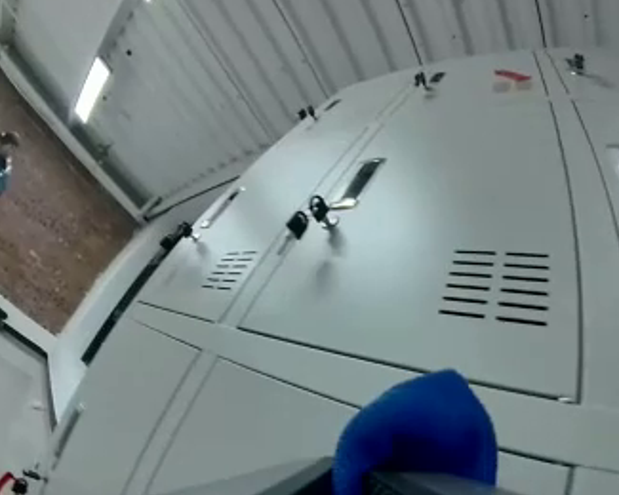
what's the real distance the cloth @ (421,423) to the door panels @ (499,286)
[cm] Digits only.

11.7

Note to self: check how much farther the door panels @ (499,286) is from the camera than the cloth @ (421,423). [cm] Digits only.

7.5

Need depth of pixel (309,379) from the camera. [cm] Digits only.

17.6

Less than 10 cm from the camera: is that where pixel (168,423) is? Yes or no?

No.

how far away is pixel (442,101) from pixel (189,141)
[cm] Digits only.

315.1

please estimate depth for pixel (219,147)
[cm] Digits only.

295.6

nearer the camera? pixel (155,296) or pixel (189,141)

pixel (155,296)

